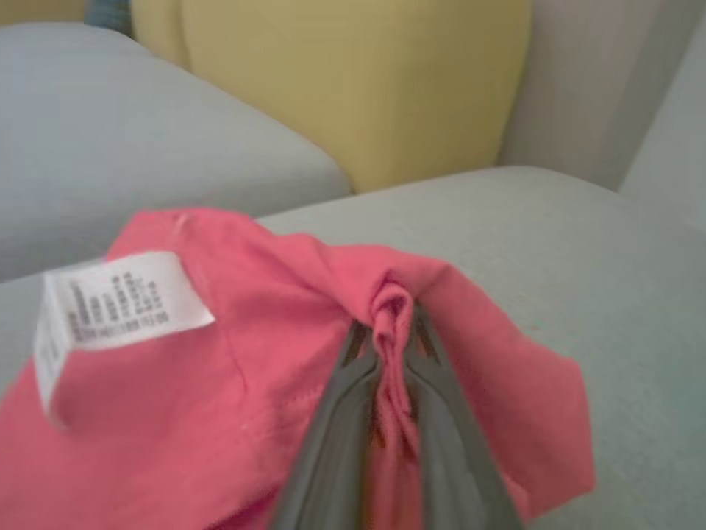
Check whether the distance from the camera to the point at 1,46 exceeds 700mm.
Yep.
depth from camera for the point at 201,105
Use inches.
29.5in.
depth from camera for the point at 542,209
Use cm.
42.8cm.
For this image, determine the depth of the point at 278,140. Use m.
0.643m.
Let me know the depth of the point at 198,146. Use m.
0.566m.
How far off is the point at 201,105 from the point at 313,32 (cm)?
26.4cm.
